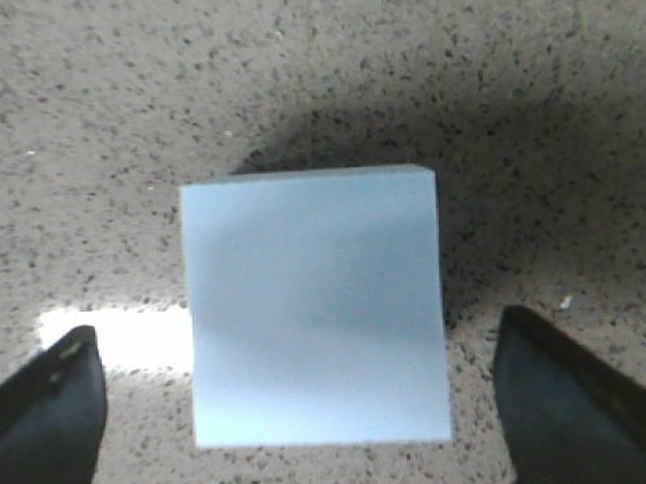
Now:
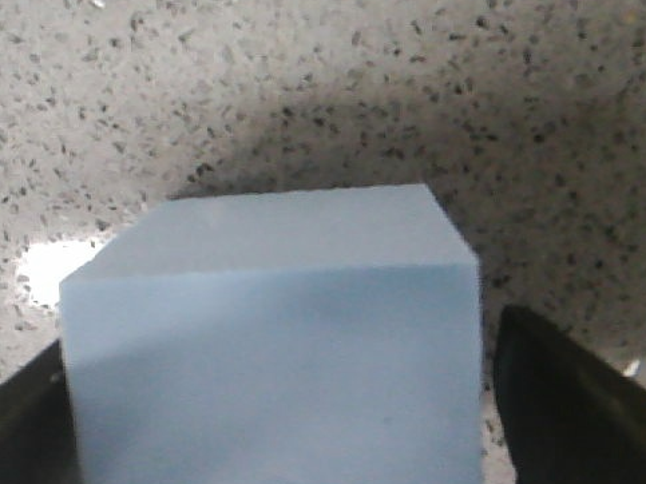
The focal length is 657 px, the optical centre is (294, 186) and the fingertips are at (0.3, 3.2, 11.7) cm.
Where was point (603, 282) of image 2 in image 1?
[542, 236]
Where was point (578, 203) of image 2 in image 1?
[520, 178]
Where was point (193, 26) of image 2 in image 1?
[252, 55]
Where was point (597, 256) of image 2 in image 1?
[535, 216]
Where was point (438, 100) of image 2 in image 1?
[420, 106]
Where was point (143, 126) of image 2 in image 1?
[214, 123]
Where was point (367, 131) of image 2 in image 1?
[370, 127]
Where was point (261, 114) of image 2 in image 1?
[296, 115]
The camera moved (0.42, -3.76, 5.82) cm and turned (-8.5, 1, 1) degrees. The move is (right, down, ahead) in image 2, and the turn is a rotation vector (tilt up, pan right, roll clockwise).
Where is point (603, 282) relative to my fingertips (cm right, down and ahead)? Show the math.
Same point in image 1: (542, 236)
Lens distortion: small
Corrected for the turn = (542, 236) rotated by (8.5, -1, -1) degrees = (529, 134)
Parallax in y = 134 - 282 = -148 px
Pixels from centre = 134 - 186 = -52 px
Depth = (focal length · move down - pixels from centre · move ahead) / parallax = (657 · (-3.76) - (-52) · 5.82) / (-148) = (-2470.32 - (-302.64)) / (-148) = -2167.68 / (-148) = 14.6 cm
Right of the camera = (x - centre x) · depth / focal length = (603 - 294) · 14.6 / 657 = 6.9 cm
Down from the camera = (y - centre y) · depth / focal length = (282 - 186) · 14.6 / 657 = 2.1 cm
Offset = (right, down, depth) - fingertips = (6.9, 2.1, 14.6) - (0.3, 3.2, 11.7) = (6.6, -1.1, 2.9) cm
Between the fingers? no
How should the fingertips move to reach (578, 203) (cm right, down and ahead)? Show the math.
Same point in image 1: (520, 178)
Lens distortion: small
Corrected for the turn = (520, 178) rotated by (8.5, -1, -1) degrees = (509, 76)
Parallax in y = 76 - 203 = -127 px
Pixels from centre = 76 - 186 = -110 px
Depth = (focal length · move down - pixels from centre · move ahead) / parallax = (657 · (-3.76) - (-110) · 5.82) / (-127) = (-2470.32 - (-640.2)) / (-127) = -1830.12 / (-127) = 14.4 cm
Right of the camera = (x - centre x) · depth / focal length = (578 - 294) · 14.4 / 657 = 6.2 cm
Down from the camera = (y - centre y) · depth / focal length = (203 - 186) · 14.4 / 657 = 0.4 cm
Offset = (right, down, depth) - fingertips = (6.2, 0.4, 14.4) - (0.3, 3.2, 11.7) = (5.9, -2.8, 2.7) cm
Between the fingers? no
